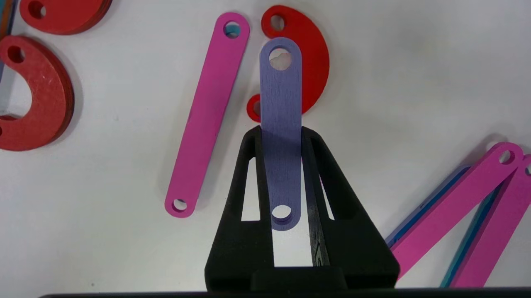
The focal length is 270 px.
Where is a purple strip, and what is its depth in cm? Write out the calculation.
Position in the image: (281, 103)
Edges: (280, 37), (280, 230)
Apparent size = 230 - 37 = 193 px
Real size ≈ 8.9 cm
Distance = focal length × real size / apparent size = 270 × 8.9 / 193 = 12.5 cm
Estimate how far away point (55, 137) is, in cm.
16.9
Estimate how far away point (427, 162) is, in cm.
17.8
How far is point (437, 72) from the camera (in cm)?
16.5
